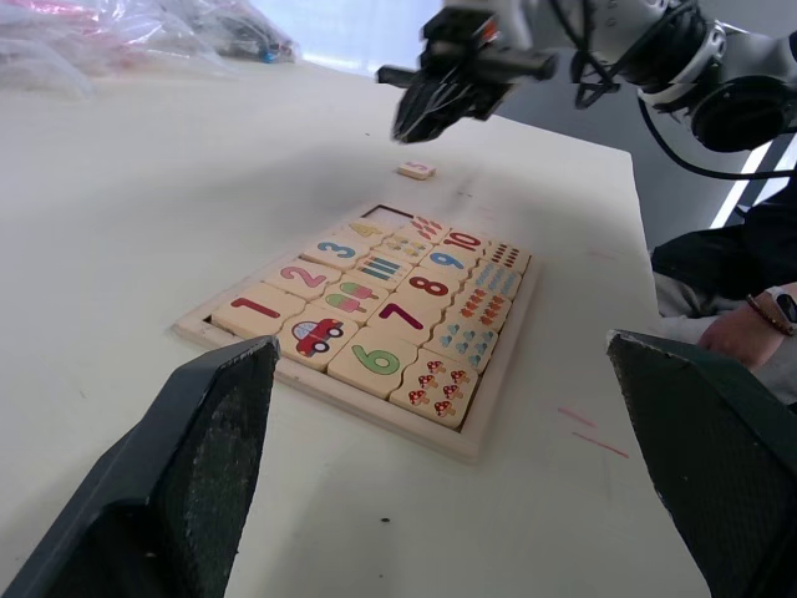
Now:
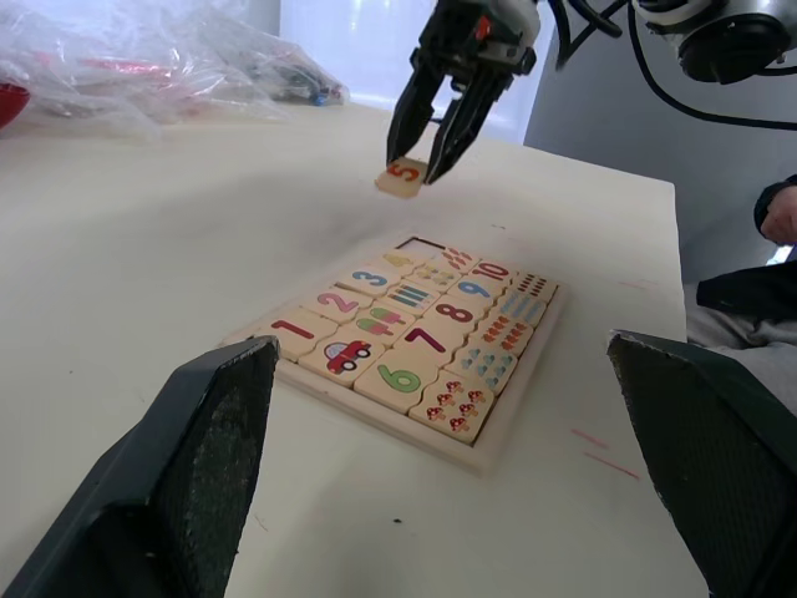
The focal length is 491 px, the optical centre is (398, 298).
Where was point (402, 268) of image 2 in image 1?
[371, 238]
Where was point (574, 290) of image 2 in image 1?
[546, 261]
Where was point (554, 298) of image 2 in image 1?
[528, 269]
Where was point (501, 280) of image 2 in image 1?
[473, 251]
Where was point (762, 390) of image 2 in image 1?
on the gripper
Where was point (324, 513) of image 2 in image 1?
[304, 518]
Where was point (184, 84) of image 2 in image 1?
[116, 30]
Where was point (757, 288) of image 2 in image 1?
[702, 256]
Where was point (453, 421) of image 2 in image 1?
[438, 405]
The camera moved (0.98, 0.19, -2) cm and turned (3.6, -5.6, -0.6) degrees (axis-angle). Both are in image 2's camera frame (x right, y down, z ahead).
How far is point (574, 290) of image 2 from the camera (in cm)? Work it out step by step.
In image 1: (546, 261)
Lens distortion: small
With the camera's turn undone = (546, 261) rotated by (-3.6, 5.6, 0.6) degrees = (600, 293)
Shift in x = 600 − 574 = 26 px
Pixels from centre = 600 − 398 = 202 px
Depth = (focal length × move right − pixels from centre × move ahead) / shift = (491 × 0.98 − 202 × (-2)) / 26 = (481.18 − (-404)) / 26 = 885.18 / 26 = 34.0 cm
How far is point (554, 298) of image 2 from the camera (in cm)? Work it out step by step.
In image 1: (528, 269)
Lens distortion: small
With the camera's turn undone = (528, 269) rotated by (-3.6, 5.6, 0.6) degrees = (581, 301)
Shift in x = 581 − 554 = 27 px
Pixels from centre = 581 − 398 = 183 px
Depth = (focal length × move right − pixels from centre × move ahead) / shift = (491 × 0.98 − 183 × (-2)) / 27 = (481.18 − (-366)) / 27 = 847.18 / 27 = 31.4 cm
